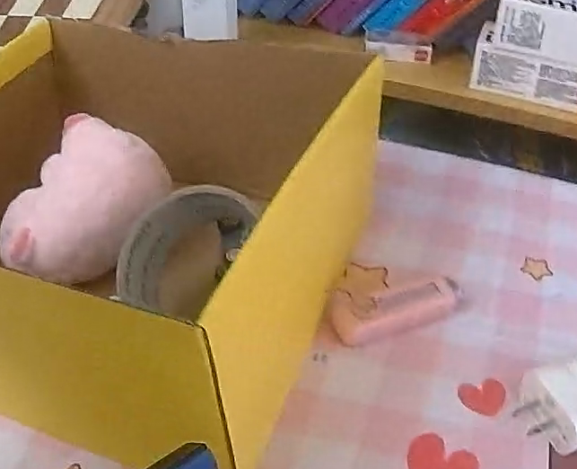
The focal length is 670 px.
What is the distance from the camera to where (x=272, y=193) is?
0.445 metres

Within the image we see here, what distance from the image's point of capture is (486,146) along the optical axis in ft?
1.825

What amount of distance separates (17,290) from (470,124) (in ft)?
1.488

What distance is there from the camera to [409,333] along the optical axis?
1.193 feet

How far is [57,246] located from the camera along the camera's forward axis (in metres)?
0.359

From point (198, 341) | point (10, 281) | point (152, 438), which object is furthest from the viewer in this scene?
point (152, 438)

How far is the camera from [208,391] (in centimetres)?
23.1

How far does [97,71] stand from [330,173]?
0.690 feet

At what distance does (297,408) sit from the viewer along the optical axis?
32.8cm

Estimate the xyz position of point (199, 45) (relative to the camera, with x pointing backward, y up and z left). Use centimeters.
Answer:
(-39.7, 11.5, 5.7)

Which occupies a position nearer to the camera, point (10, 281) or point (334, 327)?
point (10, 281)

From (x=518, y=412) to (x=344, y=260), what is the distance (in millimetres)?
133

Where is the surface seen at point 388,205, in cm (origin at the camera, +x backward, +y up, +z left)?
(-45.2, 2.0, -6.7)

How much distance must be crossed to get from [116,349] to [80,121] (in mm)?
197

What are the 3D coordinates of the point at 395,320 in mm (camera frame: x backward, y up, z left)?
(-355, -46, -57)

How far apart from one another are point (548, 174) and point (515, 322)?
196 millimetres

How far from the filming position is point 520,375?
0.337 meters

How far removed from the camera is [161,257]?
1.188 ft

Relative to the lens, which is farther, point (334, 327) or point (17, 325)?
point (334, 327)

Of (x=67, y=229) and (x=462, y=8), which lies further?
(x=462, y=8)

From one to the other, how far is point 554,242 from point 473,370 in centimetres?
13.0

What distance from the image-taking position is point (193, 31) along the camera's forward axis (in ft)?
1.704

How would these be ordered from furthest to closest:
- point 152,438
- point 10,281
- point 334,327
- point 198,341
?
1. point 334,327
2. point 152,438
3. point 10,281
4. point 198,341
